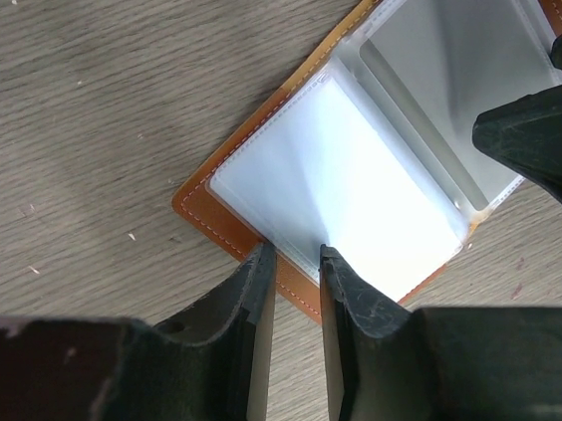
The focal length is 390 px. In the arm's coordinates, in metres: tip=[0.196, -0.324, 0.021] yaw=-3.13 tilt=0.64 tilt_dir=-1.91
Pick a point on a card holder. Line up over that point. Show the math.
Card holder: at (358, 160)
Where the gripper would land: (295, 254)
Offset right in the picture: about 0.022 m
Offset up in the picture: about 0.036 m
Picture right, in the arm's axes = (cos(yaw), sin(yaw)) = (cos(-3.13), sin(-3.13)) = (-1.000, -0.012)
Picture up, in the arm's axes = (-sin(yaw), cos(yaw)) = (0.012, -1.000)
Move = offset right * picture right + offset up * picture up = 0.022 * (-1.000, -0.012) + 0.036 * (0.012, -1.000) = (-0.022, -0.036) m
New position = tip + move = (0.196, -0.324) + (-0.022, -0.036) = (0.174, -0.360) m
Distance to move = sqrt((-0.022)^2 + (-0.036)^2) = 0.042 m
Lined up before moving (within 0.02 m)? 0.042 >= 0.02, so no
